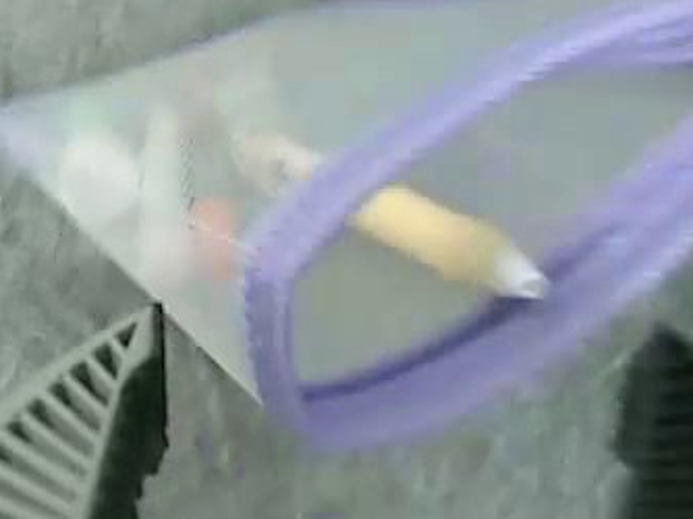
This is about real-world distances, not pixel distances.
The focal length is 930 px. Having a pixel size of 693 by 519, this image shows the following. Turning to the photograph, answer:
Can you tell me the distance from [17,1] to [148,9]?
0.04 metres

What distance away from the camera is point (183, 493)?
30.3 centimetres

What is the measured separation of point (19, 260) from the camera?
29.7cm

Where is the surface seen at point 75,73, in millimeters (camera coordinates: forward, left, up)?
(312, 93, 64)

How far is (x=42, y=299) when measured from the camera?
29.7cm

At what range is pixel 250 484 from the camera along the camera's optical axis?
12.23 inches

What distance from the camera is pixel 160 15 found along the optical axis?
325 millimetres

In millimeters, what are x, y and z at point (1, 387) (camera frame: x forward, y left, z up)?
(289, 108, -40)

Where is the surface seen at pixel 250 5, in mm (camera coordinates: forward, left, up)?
(337, 35, 93)

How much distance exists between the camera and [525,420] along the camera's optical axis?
0.35 meters

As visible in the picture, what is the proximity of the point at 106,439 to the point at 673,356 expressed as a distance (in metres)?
0.07

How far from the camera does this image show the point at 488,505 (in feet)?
1.11

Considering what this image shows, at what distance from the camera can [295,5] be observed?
34.3 cm

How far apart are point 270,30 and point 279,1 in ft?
0.05

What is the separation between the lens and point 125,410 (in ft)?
0.35
